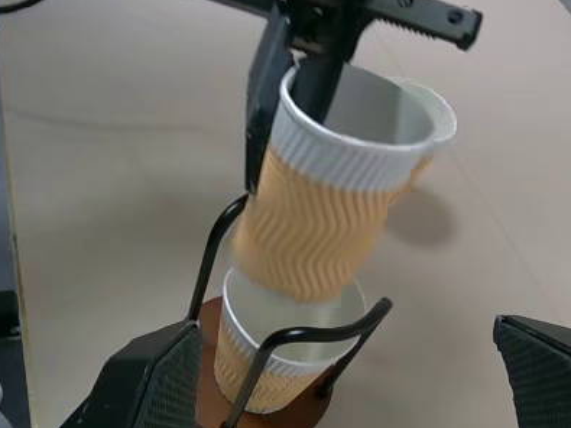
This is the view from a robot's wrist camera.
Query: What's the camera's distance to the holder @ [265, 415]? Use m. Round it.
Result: about 0.32 m
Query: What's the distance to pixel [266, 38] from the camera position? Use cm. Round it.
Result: about 23 cm
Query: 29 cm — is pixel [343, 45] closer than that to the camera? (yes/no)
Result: yes
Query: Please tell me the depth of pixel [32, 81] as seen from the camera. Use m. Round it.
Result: about 0.45 m
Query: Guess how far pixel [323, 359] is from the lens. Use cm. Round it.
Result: about 27 cm
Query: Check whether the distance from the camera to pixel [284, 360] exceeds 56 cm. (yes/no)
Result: no
